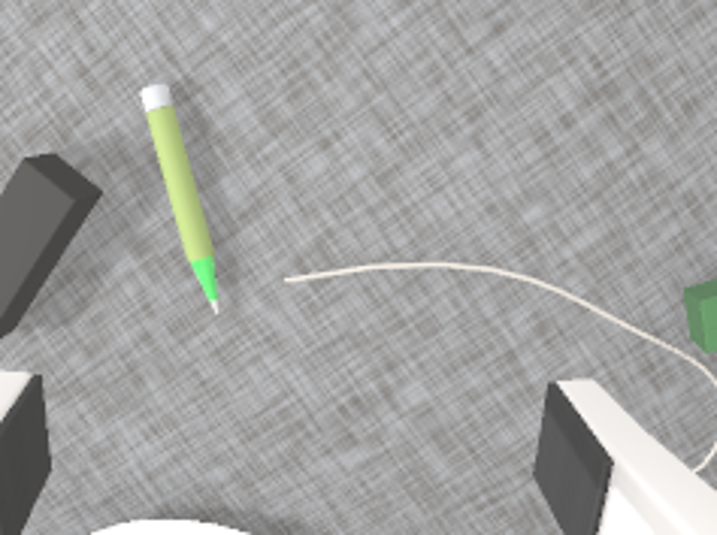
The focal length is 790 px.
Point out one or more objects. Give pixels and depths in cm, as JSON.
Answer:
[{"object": "block", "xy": [16, 246], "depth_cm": 41.6}, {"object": "marker", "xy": [180, 185], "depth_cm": 43.0}]

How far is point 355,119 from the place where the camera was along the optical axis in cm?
43.3

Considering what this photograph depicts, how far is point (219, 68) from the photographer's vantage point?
431 mm

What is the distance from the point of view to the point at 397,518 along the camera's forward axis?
0.482m

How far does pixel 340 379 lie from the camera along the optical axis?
1.526 ft

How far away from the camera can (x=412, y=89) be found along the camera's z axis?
427 millimetres

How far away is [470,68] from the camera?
42.3cm
